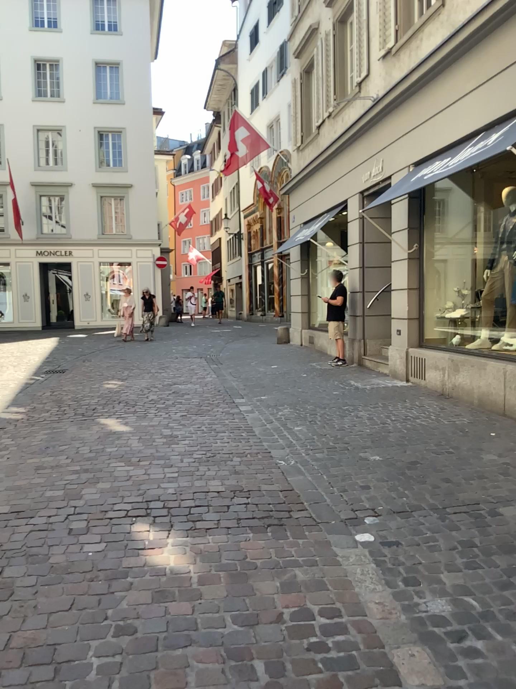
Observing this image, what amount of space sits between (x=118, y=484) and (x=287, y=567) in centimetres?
159

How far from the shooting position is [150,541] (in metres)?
3.00

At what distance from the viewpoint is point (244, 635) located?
85.9 inches

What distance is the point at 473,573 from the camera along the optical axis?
267 centimetres

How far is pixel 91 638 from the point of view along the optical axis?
2166 millimetres

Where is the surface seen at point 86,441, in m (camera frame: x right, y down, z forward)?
(-1.48, 0.84, 4.89)

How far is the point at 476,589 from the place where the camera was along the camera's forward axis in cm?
253

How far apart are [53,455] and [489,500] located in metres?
3.19

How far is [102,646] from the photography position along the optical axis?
83.3 inches

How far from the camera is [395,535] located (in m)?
3.10

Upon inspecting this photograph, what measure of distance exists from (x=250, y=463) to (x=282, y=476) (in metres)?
0.40

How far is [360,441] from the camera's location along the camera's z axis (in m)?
4.96

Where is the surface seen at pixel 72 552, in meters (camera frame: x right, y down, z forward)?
(-0.94, 1.05, 2.88)

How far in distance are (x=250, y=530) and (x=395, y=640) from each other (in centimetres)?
115

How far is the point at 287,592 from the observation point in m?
2.50

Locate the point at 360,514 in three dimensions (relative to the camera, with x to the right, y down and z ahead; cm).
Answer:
(60, 102, 341)
